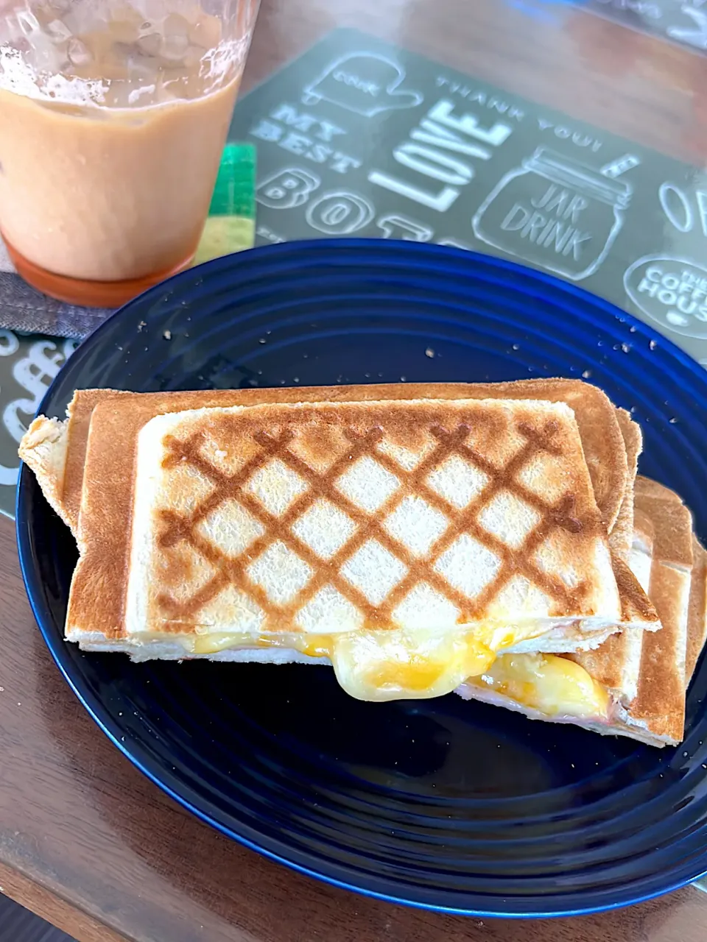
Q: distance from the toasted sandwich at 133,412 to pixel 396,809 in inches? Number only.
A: 4.1
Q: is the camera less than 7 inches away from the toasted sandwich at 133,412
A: No
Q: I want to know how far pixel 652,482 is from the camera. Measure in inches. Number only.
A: 11.9
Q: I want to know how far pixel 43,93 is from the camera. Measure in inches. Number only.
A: 11.3
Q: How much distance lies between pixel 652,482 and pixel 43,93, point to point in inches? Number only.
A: 6.4
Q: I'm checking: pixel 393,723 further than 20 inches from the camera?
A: No
